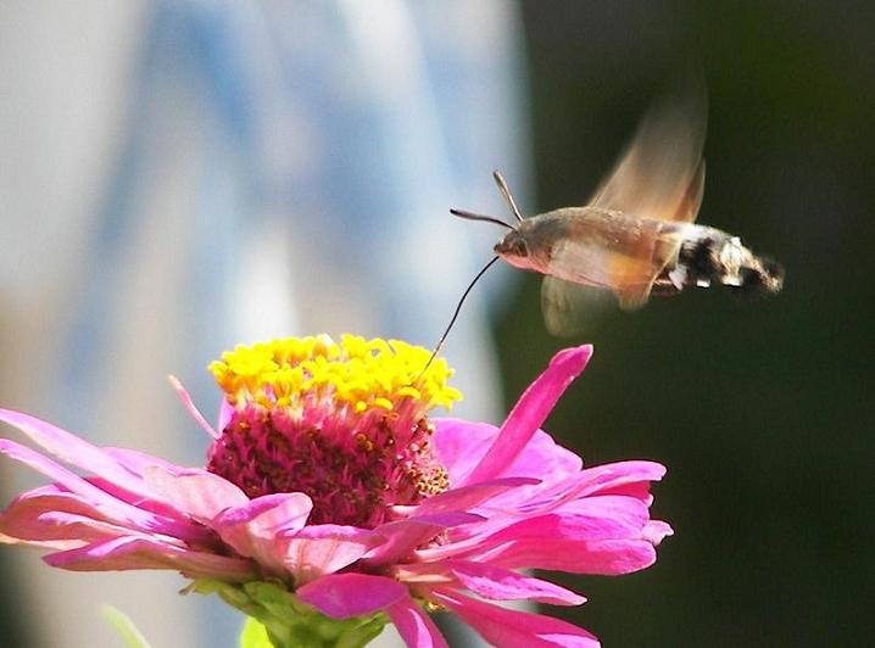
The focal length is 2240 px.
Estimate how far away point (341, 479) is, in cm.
31.3
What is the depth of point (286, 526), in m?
0.276
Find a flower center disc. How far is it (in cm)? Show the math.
Pixel: (332, 425)
Edge pixels: (234, 413), (429, 435)
Span in pixels = sqrt((429 - 234)**2 + (435 - 413)**2) = 196 px
Physical span ~ 2.8 cm
Depth = focal length * physical span / span in pixels = 2240 * 2.8 / 196 = 32.0 cm
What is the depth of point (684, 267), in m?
0.318
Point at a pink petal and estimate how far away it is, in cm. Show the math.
Pixel: (150, 559)
Edge pixels: (45, 557), (252, 569)
Span in pixels = sqrt((252 - 45)**2 + (569 - 557)**2) = 207 px
Physical span ~ 2.6 cm
Depth = focal length * physical span / span in pixels = 2240 * 2.6 / 207 = 28.1 cm
